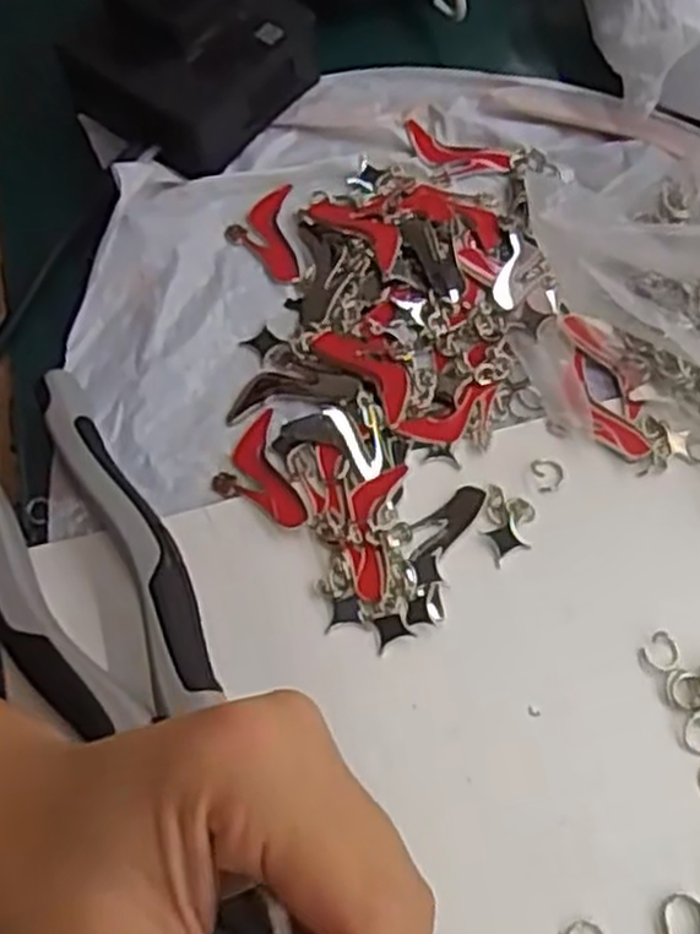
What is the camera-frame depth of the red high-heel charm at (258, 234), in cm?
37.0
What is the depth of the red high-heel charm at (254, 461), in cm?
32.3
